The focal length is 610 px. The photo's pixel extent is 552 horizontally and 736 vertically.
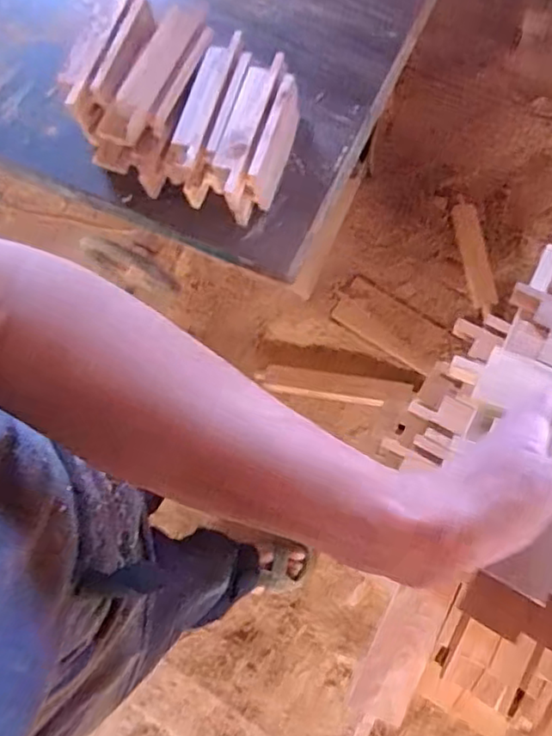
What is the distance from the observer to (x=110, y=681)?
0.557 meters

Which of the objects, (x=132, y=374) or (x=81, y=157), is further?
(x=81, y=157)

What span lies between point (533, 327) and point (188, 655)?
1.115 meters

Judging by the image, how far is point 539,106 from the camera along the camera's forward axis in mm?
1503

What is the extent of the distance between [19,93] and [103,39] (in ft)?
0.483

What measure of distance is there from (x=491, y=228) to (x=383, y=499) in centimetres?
129.2

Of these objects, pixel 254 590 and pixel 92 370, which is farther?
pixel 254 590

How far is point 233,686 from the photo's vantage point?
4.318 feet

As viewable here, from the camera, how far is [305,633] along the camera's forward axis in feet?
4.333

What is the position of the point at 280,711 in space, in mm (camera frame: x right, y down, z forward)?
(22, 726, 1286)

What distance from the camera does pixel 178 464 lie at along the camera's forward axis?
0.311m

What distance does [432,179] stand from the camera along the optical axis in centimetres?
143.9

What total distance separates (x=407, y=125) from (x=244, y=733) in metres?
1.508

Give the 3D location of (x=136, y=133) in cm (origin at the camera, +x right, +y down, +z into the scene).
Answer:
(-14.5, -25.8, 71.6)

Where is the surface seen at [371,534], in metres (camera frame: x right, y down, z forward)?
(0.048, 0.080, 0.286)

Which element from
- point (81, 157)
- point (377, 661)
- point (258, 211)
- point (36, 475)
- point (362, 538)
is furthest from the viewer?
point (81, 157)

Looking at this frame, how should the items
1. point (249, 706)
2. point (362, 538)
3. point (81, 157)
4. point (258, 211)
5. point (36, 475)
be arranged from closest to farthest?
point (362, 538) < point (36, 475) < point (258, 211) < point (81, 157) < point (249, 706)

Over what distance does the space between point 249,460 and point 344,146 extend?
1.753ft

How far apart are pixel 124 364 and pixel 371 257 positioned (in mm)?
1222

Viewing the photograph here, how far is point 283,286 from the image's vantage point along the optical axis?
1.501 metres

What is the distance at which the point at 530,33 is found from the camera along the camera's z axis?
64.46 inches

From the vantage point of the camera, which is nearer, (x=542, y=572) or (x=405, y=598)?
(x=542, y=572)

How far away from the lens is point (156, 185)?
739 mm
